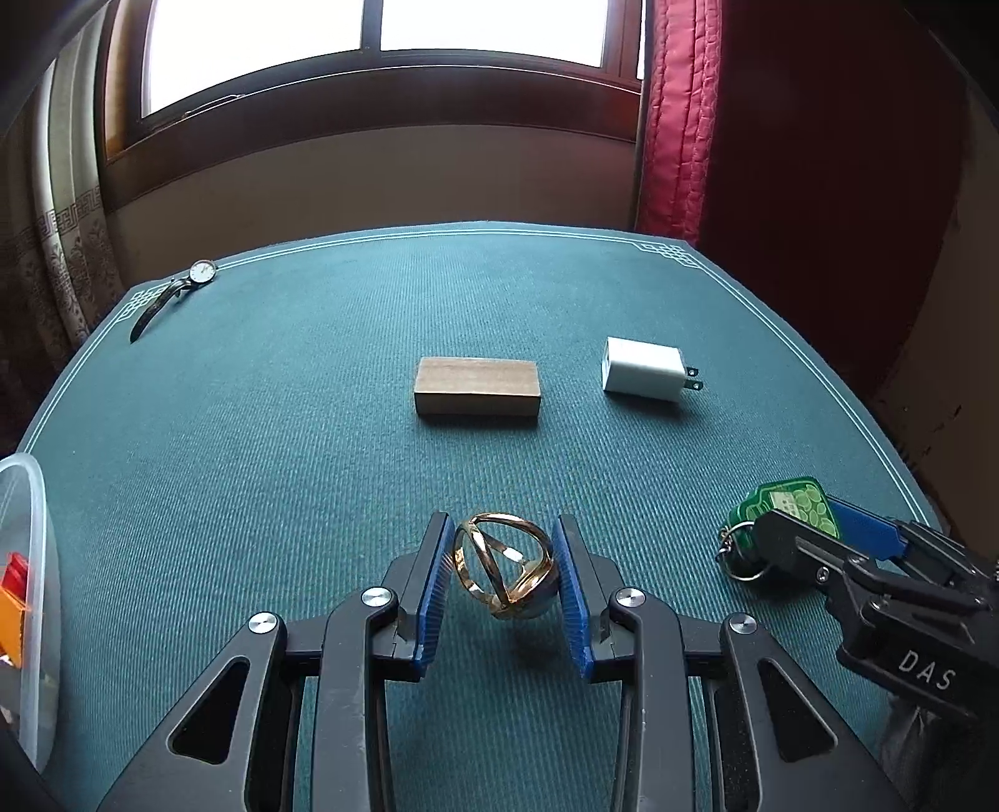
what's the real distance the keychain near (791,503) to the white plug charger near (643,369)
10.1 cm
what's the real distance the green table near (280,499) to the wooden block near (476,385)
10.2 cm
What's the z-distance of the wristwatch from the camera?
27.4 cm
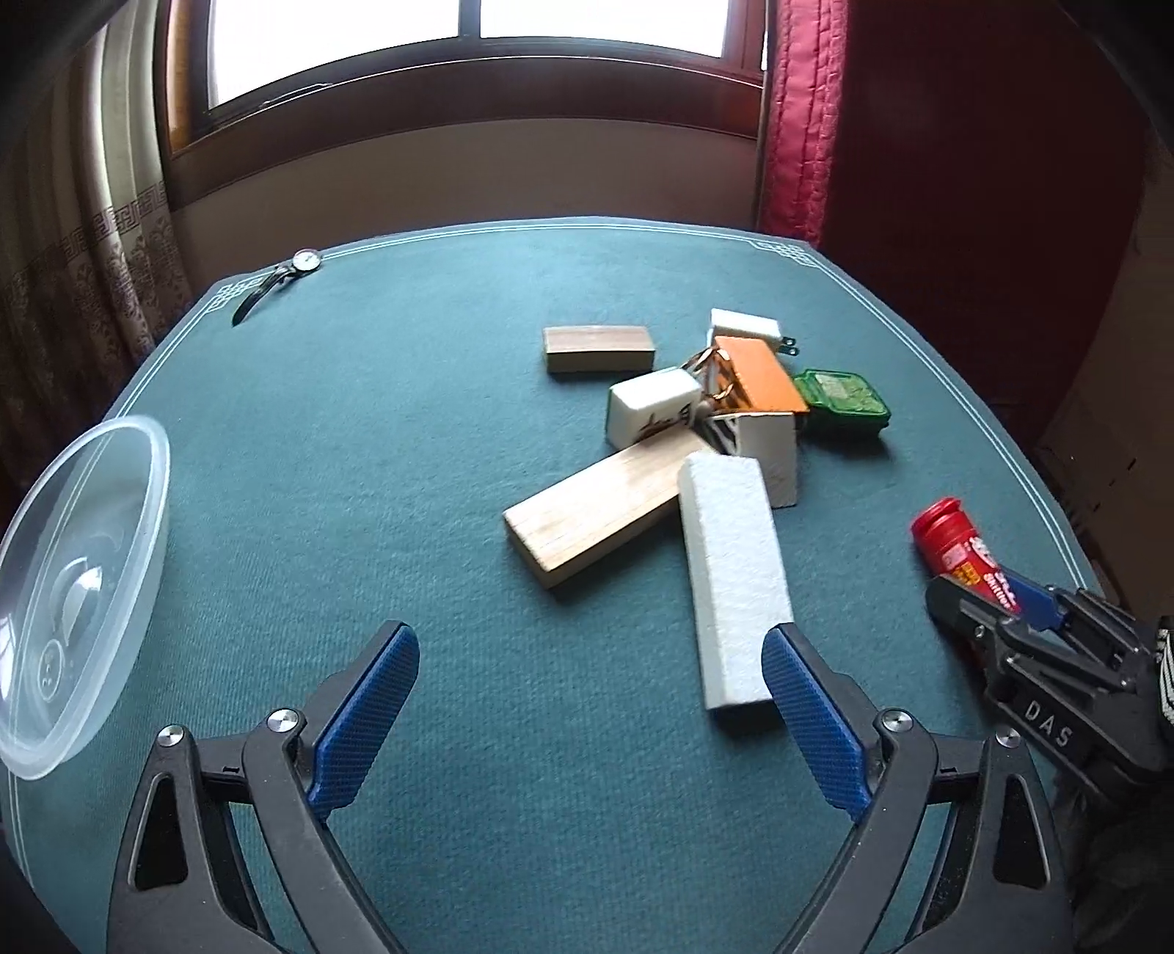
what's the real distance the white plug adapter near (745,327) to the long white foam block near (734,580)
17.2 cm
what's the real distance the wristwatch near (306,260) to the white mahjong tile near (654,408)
40.6 cm
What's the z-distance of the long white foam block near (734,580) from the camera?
13.8 cm
